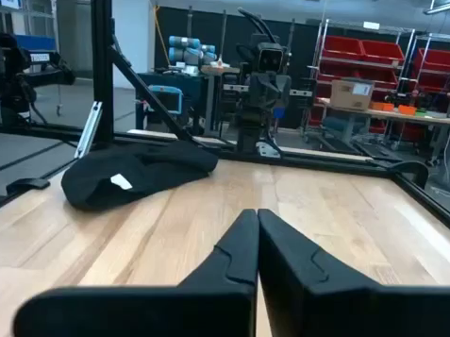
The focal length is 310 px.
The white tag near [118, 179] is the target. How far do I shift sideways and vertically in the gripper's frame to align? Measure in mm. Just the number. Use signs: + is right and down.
[-197, 138]
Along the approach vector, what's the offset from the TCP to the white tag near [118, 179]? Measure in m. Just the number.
0.371
